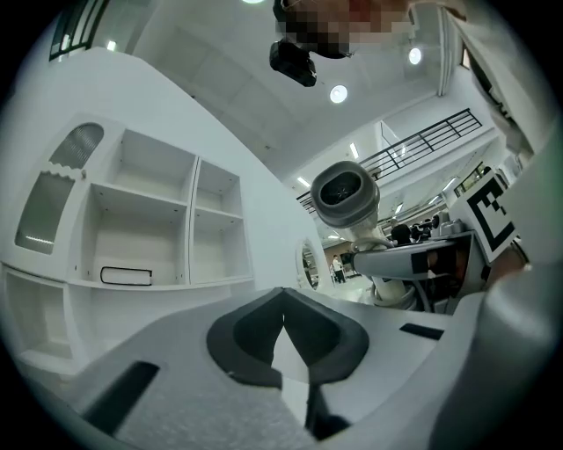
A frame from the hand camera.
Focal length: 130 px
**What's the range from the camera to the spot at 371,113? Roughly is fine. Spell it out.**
Two hundred ninety-seven centimetres

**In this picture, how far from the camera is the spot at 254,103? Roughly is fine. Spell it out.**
Three hundred ten centimetres

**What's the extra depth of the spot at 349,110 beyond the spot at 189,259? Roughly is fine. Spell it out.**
Two hundred eighty-five centimetres

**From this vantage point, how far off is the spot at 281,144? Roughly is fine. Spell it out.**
Four hundred sixty-four centimetres

